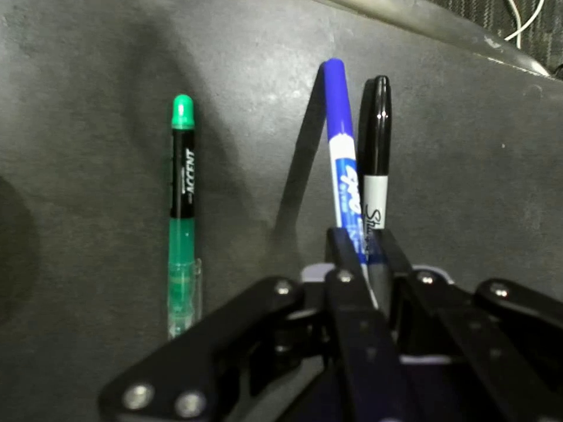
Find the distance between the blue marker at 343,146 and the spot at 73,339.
0.159m

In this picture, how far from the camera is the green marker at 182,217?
0.202m

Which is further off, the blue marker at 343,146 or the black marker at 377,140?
the black marker

